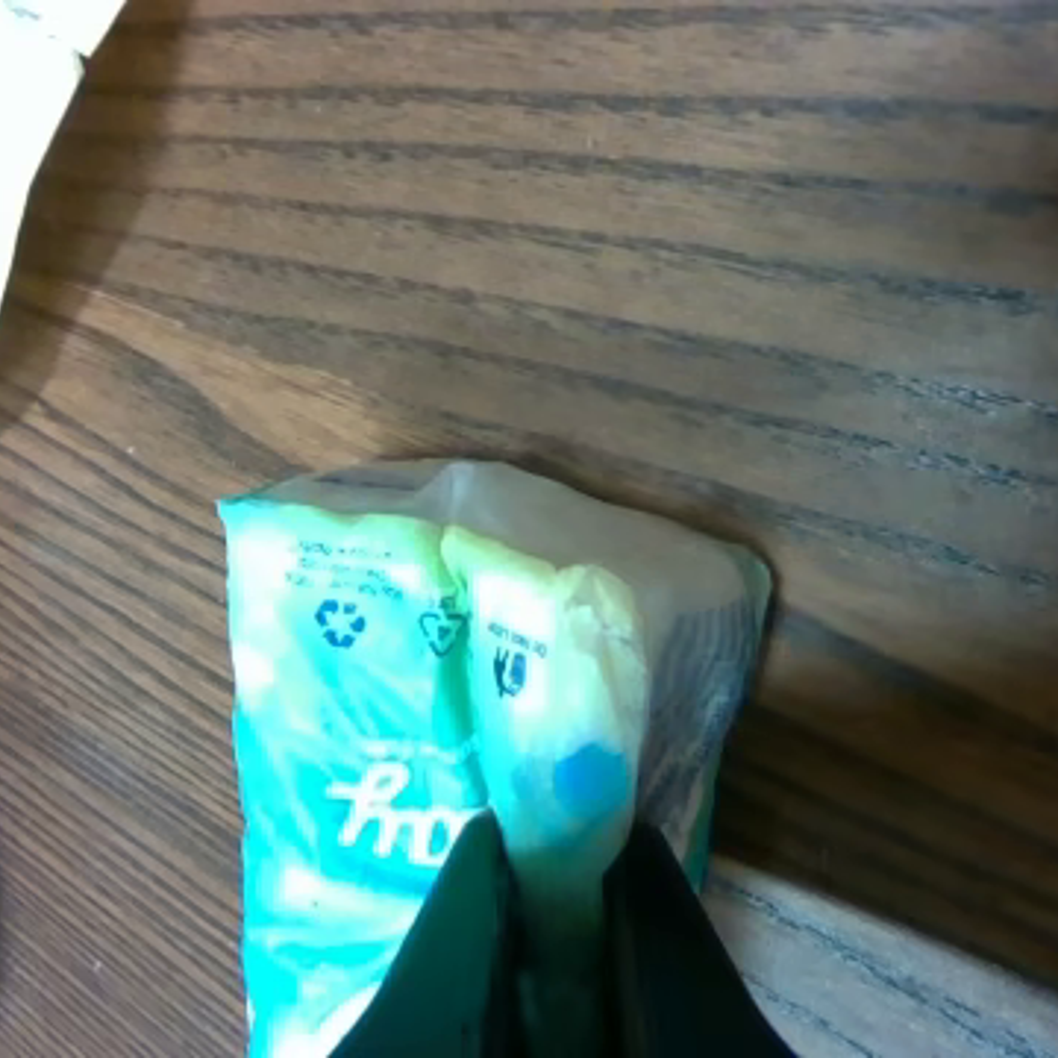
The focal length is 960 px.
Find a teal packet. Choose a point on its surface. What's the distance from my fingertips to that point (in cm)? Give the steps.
Where the fingertips would meet: at (592, 874), depth: about 9.5 cm
Teal packet: at (495, 630), depth: about 8.6 cm
Ahead = object depth - fingertip depth = 8.6 - 9.5 = -0.9 cm
Right of the fingertips: about -0.9 cm
Down from the fingertips: about -2.5 cm
Total distance = sqrt(ahead^2 + right^2 + down^2) = sqrt((-0.9)^2 + (-0.9)^2 + (-2.5)^2) = 2.8 cm
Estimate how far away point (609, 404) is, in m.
0.097
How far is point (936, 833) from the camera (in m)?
0.090
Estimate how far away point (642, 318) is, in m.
0.094
